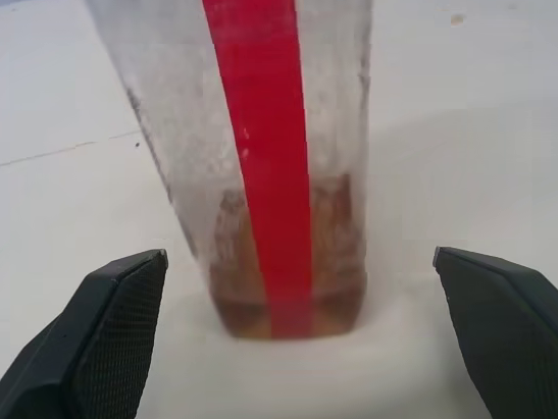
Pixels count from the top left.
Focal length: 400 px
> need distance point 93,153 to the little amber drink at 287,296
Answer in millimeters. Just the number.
153
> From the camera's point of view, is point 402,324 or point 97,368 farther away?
point 402,324
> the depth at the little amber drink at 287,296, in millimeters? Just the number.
107
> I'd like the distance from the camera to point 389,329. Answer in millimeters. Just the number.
112
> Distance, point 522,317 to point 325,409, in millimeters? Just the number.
53
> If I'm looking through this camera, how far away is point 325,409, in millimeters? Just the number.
99
